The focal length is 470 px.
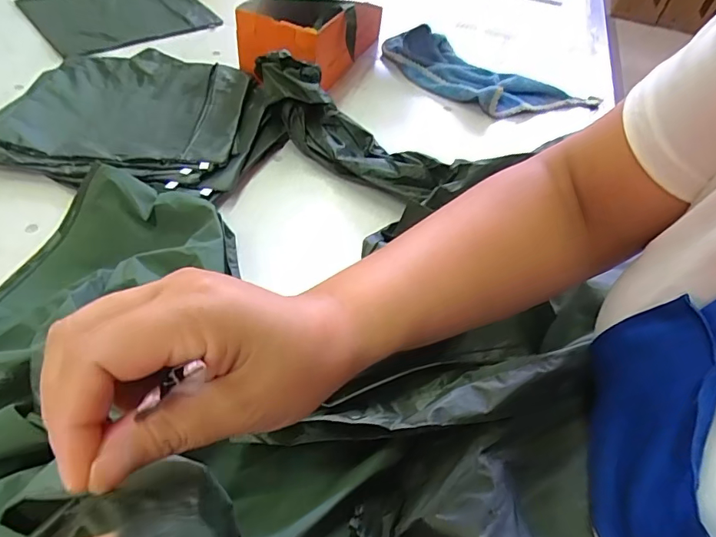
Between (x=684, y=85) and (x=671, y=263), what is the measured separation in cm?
9.0

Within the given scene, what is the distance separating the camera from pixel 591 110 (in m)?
0.919

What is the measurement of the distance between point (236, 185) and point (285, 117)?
0.146 metres

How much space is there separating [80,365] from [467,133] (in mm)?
824

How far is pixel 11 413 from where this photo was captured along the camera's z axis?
357 mm

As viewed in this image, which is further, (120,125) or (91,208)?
(120,125)

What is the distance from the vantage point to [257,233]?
62.6 centimetres

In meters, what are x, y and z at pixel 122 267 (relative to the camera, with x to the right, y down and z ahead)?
(-0.233, -0.001, 0.457)

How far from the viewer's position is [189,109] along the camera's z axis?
0.734 m

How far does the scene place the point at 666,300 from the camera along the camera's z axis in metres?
0.227

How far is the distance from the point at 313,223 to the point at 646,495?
0.502 metres

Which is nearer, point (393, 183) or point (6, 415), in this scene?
point (6, 415)

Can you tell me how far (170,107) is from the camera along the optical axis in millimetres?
736

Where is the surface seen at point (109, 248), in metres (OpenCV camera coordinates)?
(-0.289, -0.023, 0.538)

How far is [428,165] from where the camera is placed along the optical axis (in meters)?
0.626

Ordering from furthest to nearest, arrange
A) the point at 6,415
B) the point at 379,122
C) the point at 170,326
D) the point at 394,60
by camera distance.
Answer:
the point at 394,60
the point at 379,122
the point at 6,415
the point at 170,326

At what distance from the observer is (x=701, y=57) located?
0.780 ft

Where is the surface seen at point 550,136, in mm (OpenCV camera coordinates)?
(370, -254, 917)

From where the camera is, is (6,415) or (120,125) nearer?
(6,415)

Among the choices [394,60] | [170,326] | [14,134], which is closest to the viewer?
[170,326]

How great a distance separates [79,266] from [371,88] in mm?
599

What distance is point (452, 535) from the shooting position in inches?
13.44

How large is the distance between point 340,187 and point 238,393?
0.541 meters
